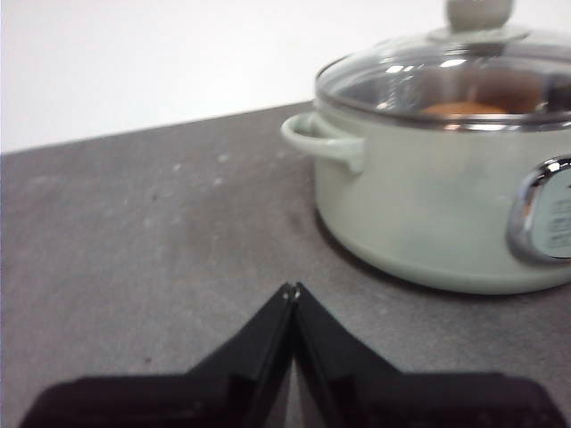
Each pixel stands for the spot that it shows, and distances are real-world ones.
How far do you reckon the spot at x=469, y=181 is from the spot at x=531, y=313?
120 mm

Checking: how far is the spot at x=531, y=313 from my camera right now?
282 mm

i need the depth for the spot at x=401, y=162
247 mm

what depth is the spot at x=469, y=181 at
232 mm

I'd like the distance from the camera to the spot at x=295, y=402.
243 mm

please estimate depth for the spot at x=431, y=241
262 mm

